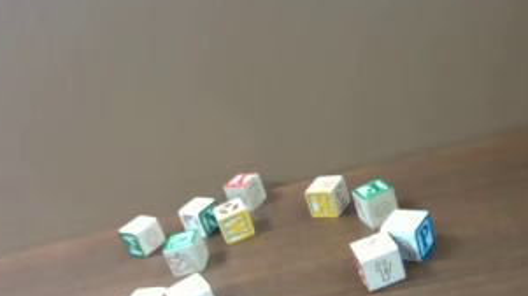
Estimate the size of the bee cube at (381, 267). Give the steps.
True size: about 3.8 cm
Edges: (370, 238), (388, 285)
Size in pixels = sqrt((388 - 370)^2 + (285 - 238)^2) = 50 px
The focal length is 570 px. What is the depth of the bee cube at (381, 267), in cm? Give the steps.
Distance from the camera = focal length * true size / size in pixels = 570 * 3.8 / 50 = 43.3 cm
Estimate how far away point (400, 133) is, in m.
0.625
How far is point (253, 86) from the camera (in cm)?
60.3
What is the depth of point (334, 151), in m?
0.635
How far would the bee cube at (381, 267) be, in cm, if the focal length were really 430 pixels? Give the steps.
Distance from the camera = focal length * true size / size in pixels = 430 * 3.8 / 50 = 32.7 cm
